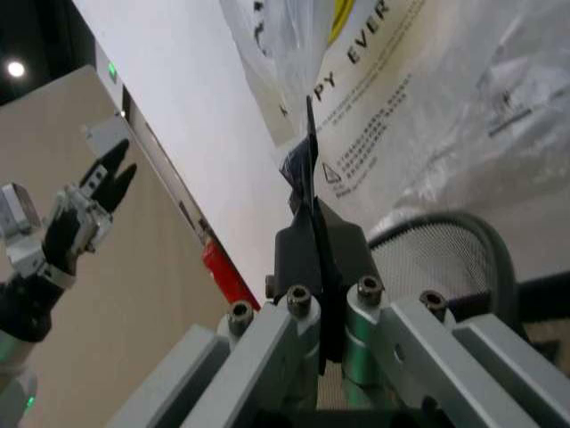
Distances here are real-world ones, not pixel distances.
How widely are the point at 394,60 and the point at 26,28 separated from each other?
4630mm

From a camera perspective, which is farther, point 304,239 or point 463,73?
point 463,73

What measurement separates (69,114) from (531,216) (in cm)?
261.2

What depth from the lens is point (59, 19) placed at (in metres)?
3.44

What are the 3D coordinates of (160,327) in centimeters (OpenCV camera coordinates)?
(-84.9, 56.9, 198.6)

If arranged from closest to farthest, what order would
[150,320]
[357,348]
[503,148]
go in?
[357,348]
[503,148]
[150,320]

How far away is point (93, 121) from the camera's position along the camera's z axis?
84.73 inches

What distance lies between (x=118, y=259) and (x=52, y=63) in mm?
2937

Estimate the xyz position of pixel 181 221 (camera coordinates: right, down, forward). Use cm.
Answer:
(-80.6, 2.4, 226.8)

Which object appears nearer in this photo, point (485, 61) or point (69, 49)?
point (485, 61)

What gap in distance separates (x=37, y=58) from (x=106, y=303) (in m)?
3.15

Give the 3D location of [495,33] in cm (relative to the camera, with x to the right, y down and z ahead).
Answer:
(19.4, -12.6, 26.2)

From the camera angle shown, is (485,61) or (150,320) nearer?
(485,61)

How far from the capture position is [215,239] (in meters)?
1.05

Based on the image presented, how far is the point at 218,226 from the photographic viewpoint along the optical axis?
98.4cm

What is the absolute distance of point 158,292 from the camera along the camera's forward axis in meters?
2.05

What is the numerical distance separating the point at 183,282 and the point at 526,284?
207.1cm

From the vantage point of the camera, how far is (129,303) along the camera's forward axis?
1935 millimetres

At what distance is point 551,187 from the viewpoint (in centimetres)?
35.8

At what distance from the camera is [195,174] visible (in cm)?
93.2

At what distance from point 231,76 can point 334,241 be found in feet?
1.97

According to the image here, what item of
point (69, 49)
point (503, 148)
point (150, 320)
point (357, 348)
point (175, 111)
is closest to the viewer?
point (357, 348)

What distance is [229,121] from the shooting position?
71.5 cm
